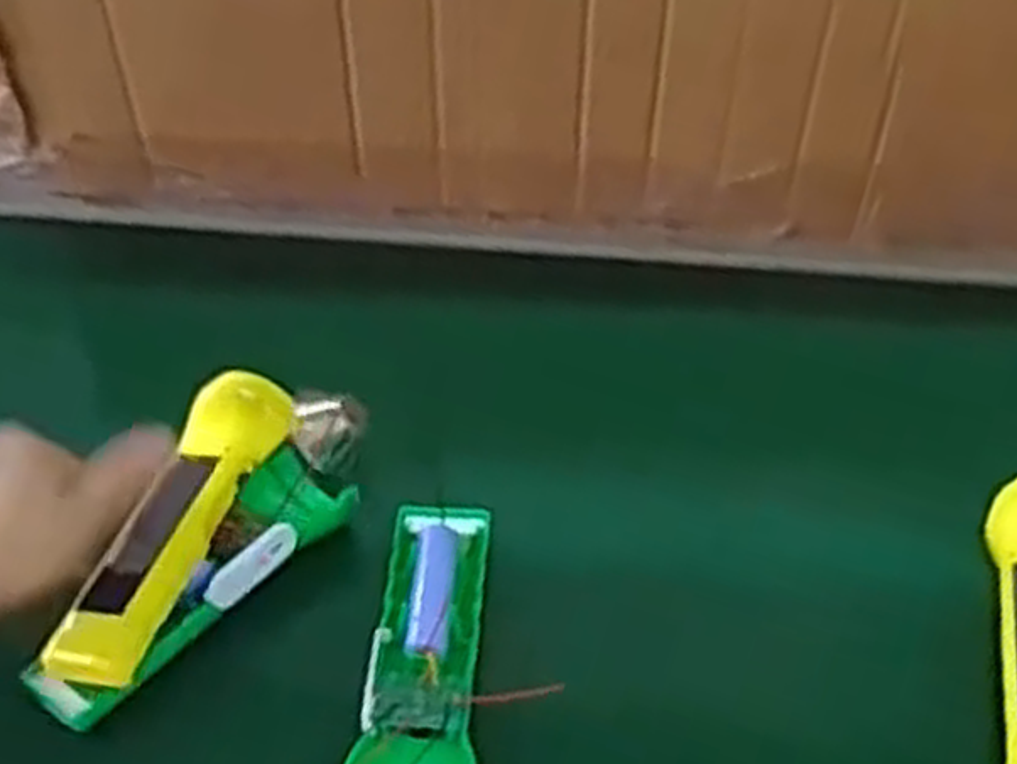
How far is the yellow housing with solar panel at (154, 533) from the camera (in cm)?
59.9
